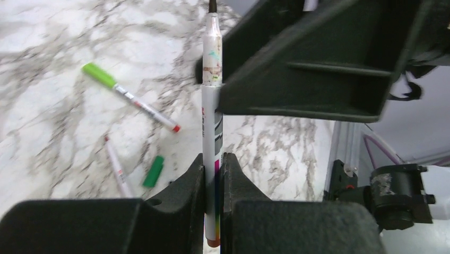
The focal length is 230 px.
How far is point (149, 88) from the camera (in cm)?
32.6
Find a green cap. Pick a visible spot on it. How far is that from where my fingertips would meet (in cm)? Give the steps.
Where the fingertips would meet: pixel (215, 158), depth ≈ 14.9 cm
Green cap: pixel (91, 69), depth ≈ 28.3 cm
Ahead = object depth − fingertip depth = 28.3 − 14.9 = 13.4 cm
Right of the fingertips ≈ -16.1 cm
Down from the fingertips ≈ -9.4 cm
Straight-line distance = √(ahead² + right² + down²) = √(13.4² + (-16.1)² + (-9.4)²) = 23.0 cm
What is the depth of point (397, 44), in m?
0.10
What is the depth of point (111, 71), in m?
0.31
